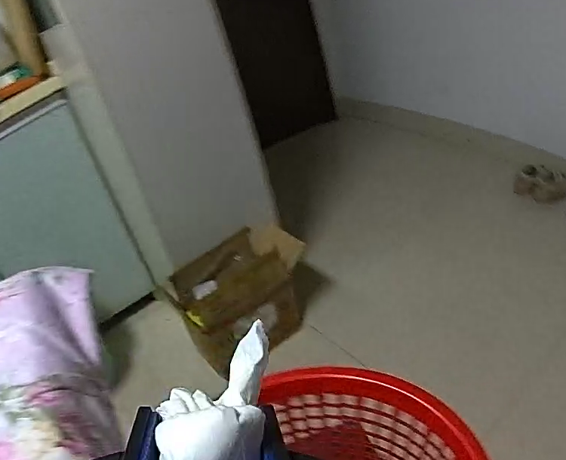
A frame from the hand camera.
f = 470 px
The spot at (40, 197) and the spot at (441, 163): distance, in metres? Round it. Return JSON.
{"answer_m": 1.5}
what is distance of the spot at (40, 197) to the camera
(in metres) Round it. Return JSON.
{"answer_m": 1.1}
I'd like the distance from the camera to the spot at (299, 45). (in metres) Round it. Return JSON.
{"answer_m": 2.2}
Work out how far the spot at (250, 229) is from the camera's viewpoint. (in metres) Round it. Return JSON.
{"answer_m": 1.2}
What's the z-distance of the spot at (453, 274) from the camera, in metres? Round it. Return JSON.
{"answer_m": 1.3}
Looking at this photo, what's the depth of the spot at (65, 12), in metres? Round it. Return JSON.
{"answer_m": 0.8}
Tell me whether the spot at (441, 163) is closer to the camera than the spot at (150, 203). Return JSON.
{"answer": false}
